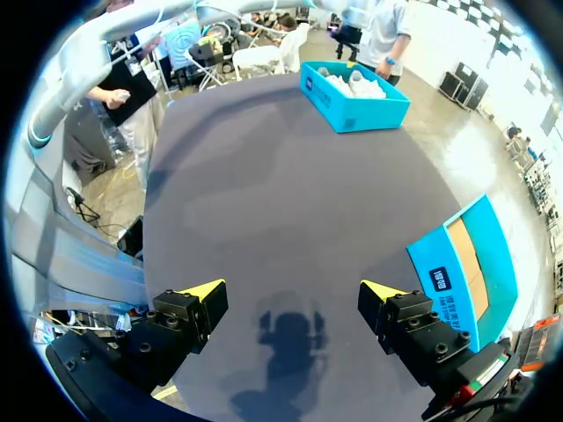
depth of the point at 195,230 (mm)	397
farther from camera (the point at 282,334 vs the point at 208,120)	point at 208,120
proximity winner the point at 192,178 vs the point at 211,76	point at 192,178
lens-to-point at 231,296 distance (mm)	338
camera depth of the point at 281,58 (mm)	1459
